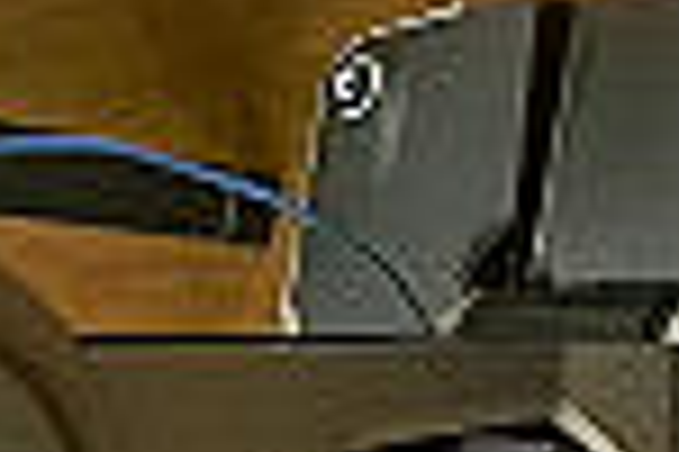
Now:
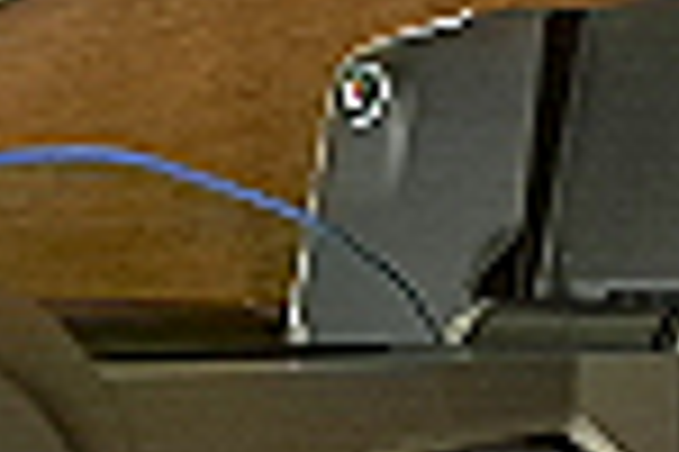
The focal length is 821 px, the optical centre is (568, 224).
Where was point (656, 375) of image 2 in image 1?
[645, 365]
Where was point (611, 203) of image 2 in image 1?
[602, 195]
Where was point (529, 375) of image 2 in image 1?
[516, 362]
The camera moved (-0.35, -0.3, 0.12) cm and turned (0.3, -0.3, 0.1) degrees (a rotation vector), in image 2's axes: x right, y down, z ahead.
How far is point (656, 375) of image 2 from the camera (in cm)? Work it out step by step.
Same point in image 1: (645, 365)
Lens distortion: small
With the camera's turn undone = (645, 365) rotated by (-0.3, 0.3, -0.1) degrees = (650, 369)
Disparity in x = 650 − 656 = -6 px, too small to triangulate
Depth by eye ≈ 37.4 cm
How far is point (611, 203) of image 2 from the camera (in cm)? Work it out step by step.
Same point in image 1: (602, 195)
Lens distortion: small
With the camera's turn undone = (602, 195) rotated by (-0.3, 0.3, -0.1) degrees = (606, 199)
Disparity in x = 606 − 611 = -5 px, too small to triangulate
Depth by eye ≈ 59.4 cm
